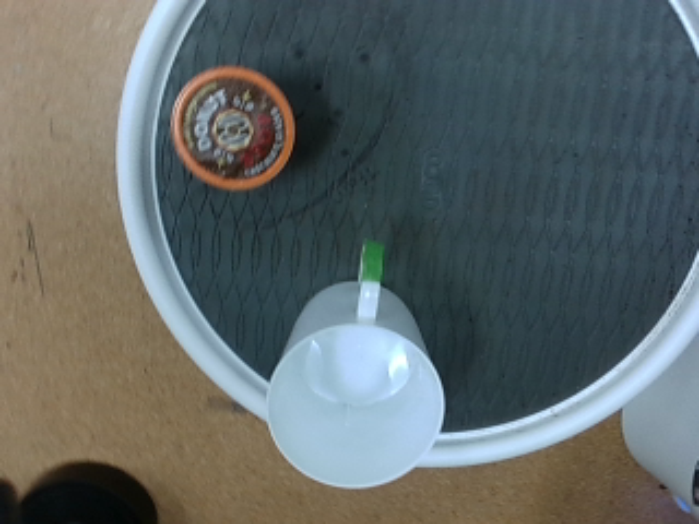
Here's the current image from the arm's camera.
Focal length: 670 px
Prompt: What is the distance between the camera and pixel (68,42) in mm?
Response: 477 millimetres

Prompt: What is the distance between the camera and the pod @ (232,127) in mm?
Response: 277 millimetres

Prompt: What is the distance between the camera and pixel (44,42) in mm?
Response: 478 millimetres

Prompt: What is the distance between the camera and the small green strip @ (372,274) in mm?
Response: 266 millimetres

